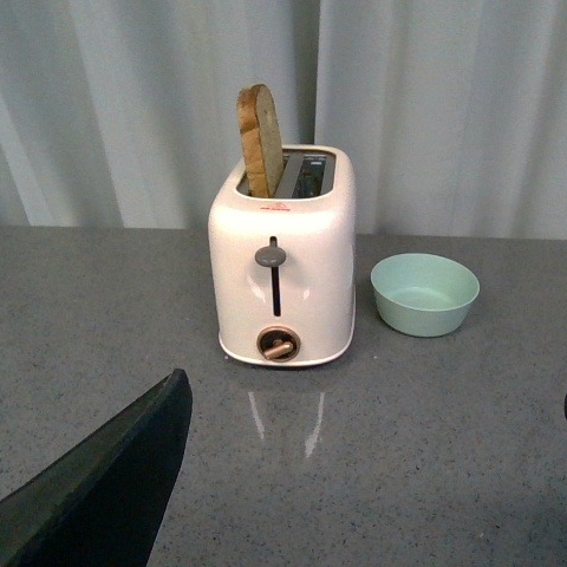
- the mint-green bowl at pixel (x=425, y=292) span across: 0.114 m
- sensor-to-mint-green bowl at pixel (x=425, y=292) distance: 0.580 m
